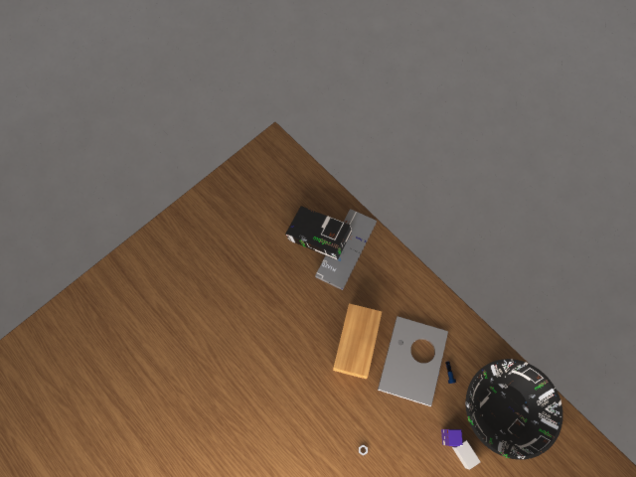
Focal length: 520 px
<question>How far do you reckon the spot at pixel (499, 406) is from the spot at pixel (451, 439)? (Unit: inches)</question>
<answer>4.4</answer>
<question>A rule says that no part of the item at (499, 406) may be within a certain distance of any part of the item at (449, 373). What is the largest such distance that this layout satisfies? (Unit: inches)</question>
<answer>1.1</answer>
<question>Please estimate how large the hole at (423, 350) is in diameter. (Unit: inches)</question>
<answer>1.5</answer>
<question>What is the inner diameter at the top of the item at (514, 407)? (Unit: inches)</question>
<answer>5.2</answer>
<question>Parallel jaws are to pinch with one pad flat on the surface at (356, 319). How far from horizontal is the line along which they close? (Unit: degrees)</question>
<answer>90</answer>
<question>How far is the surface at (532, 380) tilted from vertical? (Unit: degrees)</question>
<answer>31</answer>
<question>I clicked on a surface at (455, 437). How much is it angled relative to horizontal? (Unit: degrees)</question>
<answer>0</answer>
